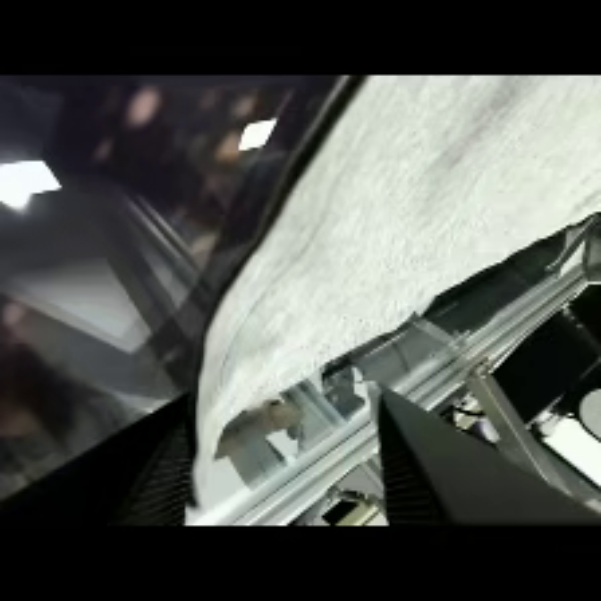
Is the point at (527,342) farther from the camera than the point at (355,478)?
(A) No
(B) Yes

B

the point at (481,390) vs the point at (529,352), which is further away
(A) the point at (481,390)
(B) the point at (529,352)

B

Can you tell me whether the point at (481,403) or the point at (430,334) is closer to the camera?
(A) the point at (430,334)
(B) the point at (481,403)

A

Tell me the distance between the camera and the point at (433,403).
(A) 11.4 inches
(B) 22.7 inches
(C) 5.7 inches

B

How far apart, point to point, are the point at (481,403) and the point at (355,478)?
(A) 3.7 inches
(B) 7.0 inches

B

